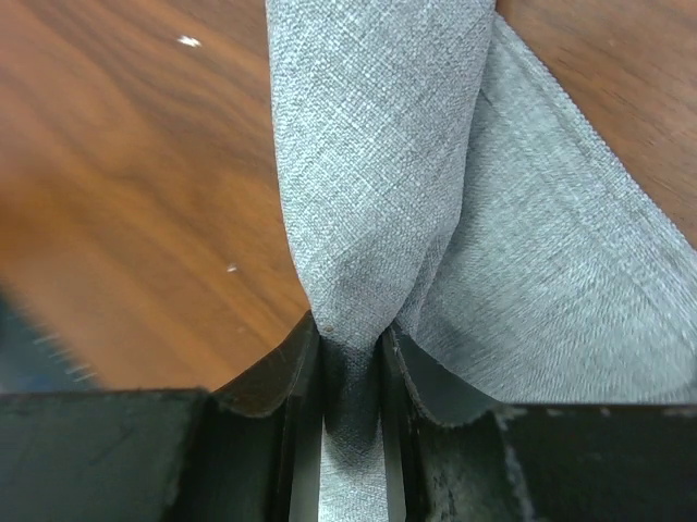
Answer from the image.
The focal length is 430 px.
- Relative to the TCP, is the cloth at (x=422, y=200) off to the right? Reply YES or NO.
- YES
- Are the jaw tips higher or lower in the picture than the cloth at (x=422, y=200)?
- lower
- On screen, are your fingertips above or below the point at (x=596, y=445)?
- above
